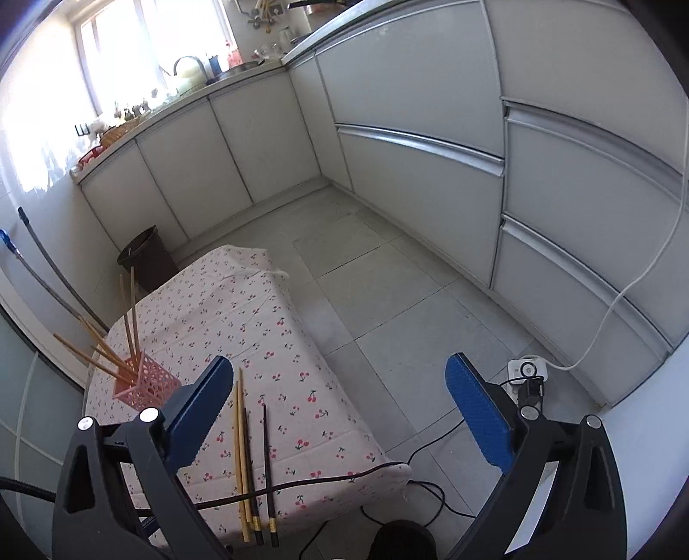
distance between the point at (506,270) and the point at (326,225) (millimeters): 802
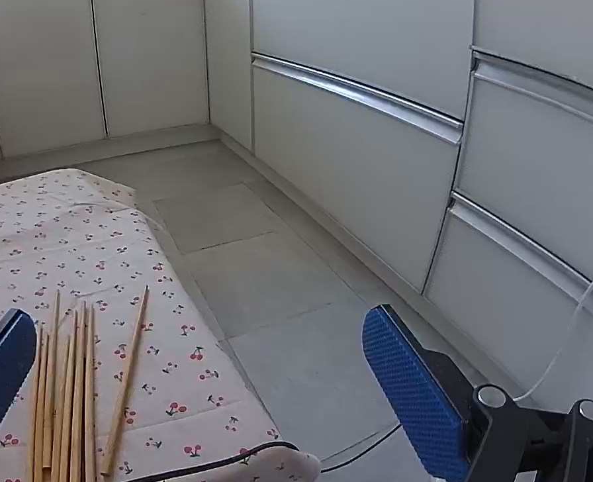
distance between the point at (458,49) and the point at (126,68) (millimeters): 1146
